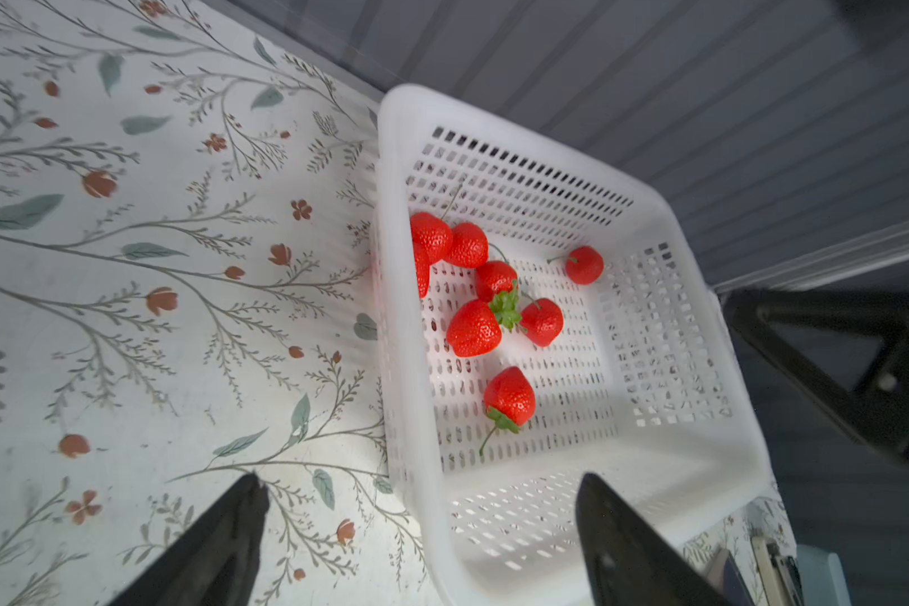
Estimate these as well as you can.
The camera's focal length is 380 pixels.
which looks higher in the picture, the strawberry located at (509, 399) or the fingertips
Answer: The strawberry located at (509, 399).
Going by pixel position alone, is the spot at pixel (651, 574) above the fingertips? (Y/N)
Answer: N.
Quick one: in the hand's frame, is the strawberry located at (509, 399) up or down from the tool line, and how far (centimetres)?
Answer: 11.0 centimetres down.
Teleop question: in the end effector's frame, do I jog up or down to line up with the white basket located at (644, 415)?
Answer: Down.
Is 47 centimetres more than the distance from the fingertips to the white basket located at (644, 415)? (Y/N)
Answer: Y.
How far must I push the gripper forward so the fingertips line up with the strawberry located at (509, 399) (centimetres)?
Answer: 14.7 centimetres.
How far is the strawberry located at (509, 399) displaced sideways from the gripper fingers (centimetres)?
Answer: 6.8 centimetres to the right.
